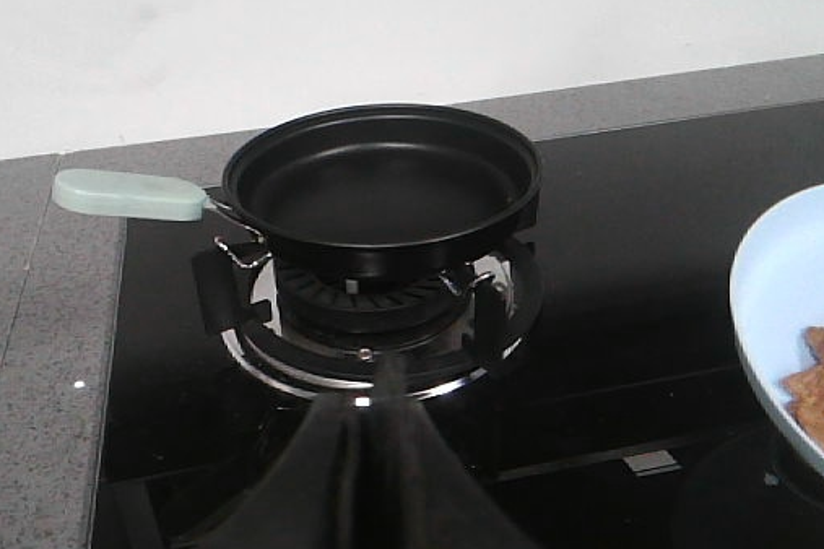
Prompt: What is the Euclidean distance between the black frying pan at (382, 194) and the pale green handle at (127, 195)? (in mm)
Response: ~155 mm

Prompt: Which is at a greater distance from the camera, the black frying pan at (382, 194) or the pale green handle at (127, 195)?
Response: the black frying pan

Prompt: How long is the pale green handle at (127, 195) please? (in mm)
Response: ~65 mm

